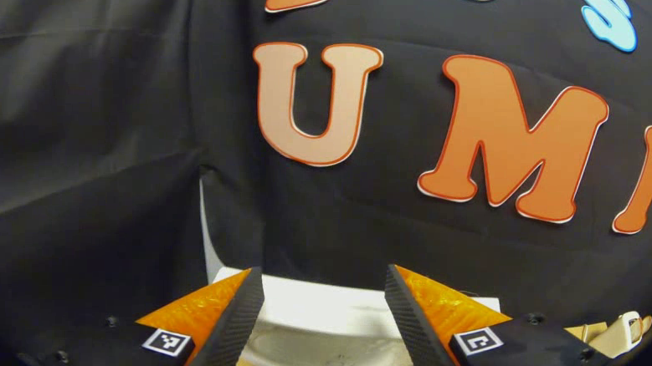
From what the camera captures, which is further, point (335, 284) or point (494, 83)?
point (335, 284)

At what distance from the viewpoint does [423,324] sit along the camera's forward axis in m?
0.09

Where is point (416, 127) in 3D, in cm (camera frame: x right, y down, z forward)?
(17.0, -11.6, 47.1)

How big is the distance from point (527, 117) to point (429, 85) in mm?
195

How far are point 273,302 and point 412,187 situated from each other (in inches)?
16.34

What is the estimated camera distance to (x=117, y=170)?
19.96 inches

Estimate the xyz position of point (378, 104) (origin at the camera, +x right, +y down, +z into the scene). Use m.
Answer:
(0.104, -0.172, 0.495)

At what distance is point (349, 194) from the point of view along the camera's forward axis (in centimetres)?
60.0

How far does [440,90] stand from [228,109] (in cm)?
57.2

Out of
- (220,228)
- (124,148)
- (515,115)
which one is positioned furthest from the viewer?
(220,228)

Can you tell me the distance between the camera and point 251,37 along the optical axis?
23.32 inches

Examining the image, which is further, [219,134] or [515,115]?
[219,134]

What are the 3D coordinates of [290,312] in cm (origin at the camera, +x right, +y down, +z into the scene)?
(-2.4, 9.9, 16.0)

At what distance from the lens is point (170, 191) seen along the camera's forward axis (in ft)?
2.25

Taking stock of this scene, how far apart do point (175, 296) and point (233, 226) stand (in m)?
0.40

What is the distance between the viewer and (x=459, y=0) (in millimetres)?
342

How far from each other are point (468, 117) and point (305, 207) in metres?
0.46

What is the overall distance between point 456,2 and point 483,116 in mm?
258

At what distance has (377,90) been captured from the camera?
48.6cm

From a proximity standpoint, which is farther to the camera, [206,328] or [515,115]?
[515,115]

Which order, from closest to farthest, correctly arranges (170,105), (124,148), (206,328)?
1. (206,328)
2. (124,148)
3. (170,105)

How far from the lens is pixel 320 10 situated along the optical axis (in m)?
0.48

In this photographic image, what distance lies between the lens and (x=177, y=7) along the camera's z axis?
537 millimetres
